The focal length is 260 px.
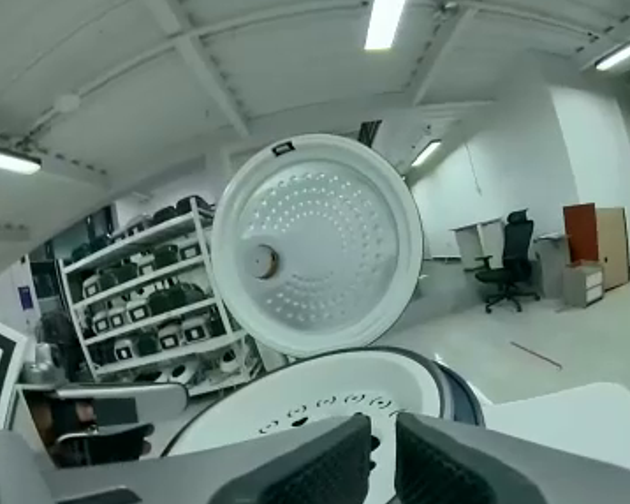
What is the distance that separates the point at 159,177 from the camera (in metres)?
3.29

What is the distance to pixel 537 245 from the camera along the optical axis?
220.7cm

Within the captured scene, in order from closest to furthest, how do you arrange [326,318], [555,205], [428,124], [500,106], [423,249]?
[423,249]
[326,318]
[555,205]
[500,106]
[428,124]

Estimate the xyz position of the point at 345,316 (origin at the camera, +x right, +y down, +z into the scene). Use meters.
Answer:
(0.035, 0.077, 0.311)

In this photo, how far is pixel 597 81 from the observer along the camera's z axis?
6.017 feet

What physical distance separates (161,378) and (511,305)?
4.01 m

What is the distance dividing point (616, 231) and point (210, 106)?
14.467 feet

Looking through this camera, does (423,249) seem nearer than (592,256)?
Yes

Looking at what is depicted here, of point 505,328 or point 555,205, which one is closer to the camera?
point 505,328

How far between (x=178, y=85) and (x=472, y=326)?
11.635 feet

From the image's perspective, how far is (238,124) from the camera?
278.0 cm

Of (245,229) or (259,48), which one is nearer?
(245,229)

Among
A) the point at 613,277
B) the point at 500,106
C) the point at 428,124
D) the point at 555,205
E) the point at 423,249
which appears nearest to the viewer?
the point at 423,249

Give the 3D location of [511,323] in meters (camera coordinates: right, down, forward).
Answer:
(1.807, 0.651, 1.967)

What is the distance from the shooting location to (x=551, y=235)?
2098 millimetres

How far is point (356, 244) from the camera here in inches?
12.17

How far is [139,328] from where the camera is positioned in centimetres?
282.5

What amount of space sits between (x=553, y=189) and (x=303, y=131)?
293.1 cm

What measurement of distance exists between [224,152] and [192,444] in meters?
3.26

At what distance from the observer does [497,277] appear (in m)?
2.43

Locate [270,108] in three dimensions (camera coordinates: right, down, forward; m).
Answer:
(-0.550, -1.600, 2.916)

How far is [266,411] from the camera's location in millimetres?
258

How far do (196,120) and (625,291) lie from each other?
480.0cm
